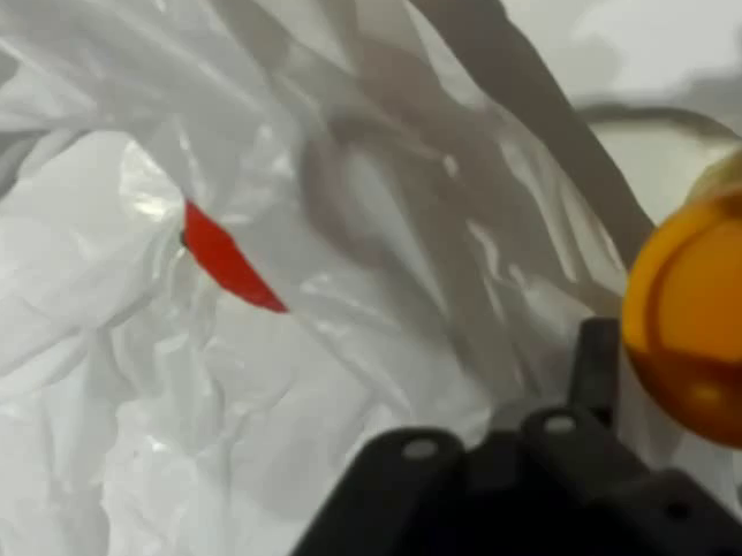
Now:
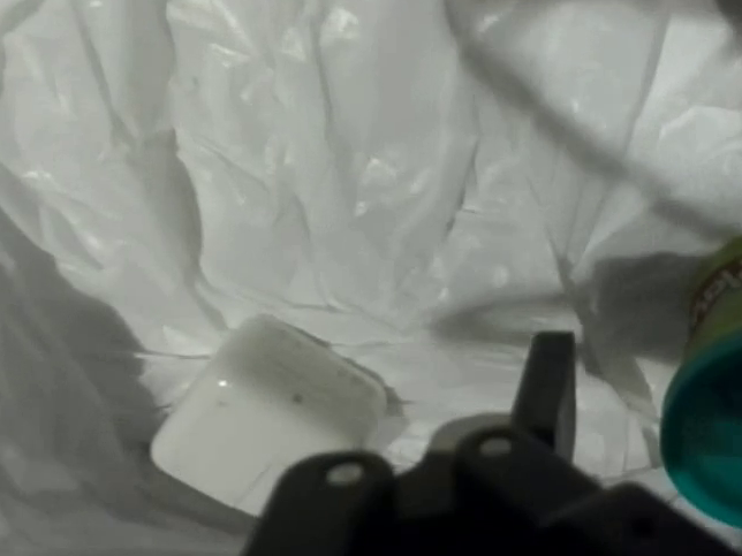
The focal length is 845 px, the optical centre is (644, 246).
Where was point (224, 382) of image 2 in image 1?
out of view
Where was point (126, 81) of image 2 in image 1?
[71, 452]
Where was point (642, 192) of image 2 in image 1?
out of view
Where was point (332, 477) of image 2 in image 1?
on the gripper
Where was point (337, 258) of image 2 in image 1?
out of view
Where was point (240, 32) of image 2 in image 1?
[170, 434]
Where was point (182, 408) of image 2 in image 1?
out of view
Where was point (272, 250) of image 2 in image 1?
out of view
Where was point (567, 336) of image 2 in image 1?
on the gripper
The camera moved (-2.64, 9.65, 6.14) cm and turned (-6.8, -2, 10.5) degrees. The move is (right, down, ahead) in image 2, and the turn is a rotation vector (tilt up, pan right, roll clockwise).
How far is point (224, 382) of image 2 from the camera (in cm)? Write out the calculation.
Same point in image 1: out of view, so can't triangulate
Estimated depth ≈ 21.2 cm
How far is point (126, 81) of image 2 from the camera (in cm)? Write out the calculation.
Same point in image 1: (71, 452)
Lens distortion: small
With the camera's turn undone = (71, 452) rotated by (6.8, 2, -10.5) degrees = (163, 438)
Disparity in y = 438 - 81 = 357 px
Pixels from centre = 438 - 246 = 192 px
Depth = (focal length · move down - pixels from centre · move ahead) / disparity = (845 · 9.65 - 192 · 6.14) / 357 = (8154.25 - 1178.88) / 357 = 6975.37 / 357 = 19.5 cm
